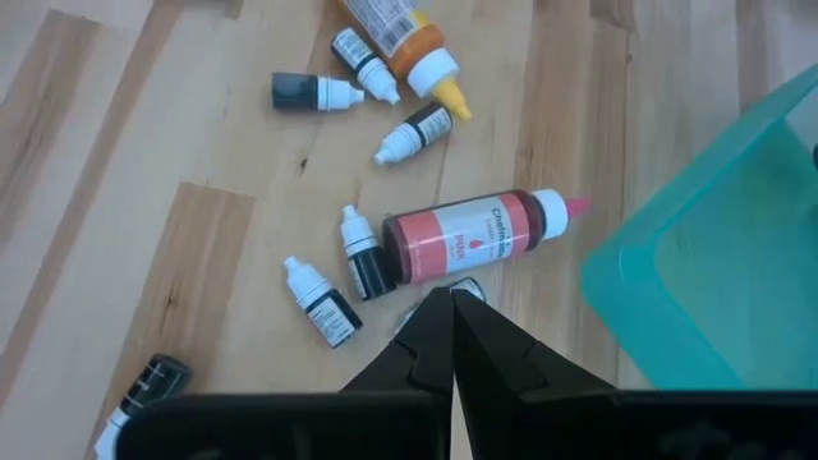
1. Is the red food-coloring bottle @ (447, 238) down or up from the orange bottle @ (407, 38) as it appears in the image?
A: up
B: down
B
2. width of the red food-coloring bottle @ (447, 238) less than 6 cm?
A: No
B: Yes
B
